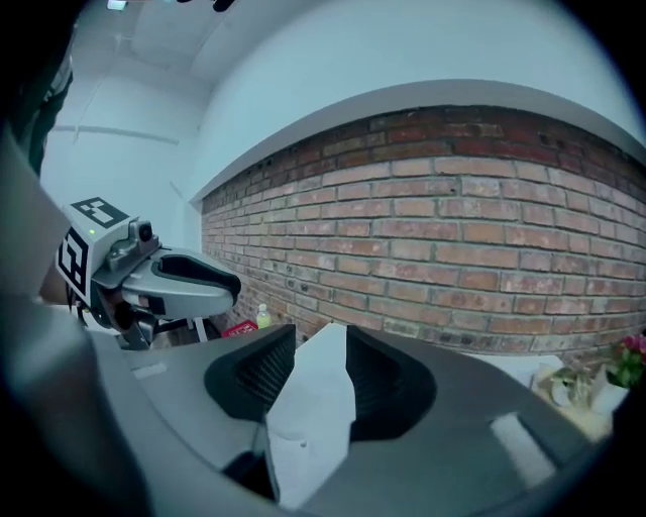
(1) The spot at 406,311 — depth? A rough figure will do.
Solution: 0.39 m.
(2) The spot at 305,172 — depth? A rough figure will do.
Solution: 0.56 m.
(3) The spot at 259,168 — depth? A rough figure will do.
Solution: 0.73 m.
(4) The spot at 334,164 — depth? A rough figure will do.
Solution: 0.49 m.
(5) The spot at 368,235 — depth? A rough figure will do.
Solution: 0.44 m.
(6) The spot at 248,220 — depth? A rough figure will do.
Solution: 0.80 m.
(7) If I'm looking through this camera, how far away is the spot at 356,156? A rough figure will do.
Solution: 0.44 m.
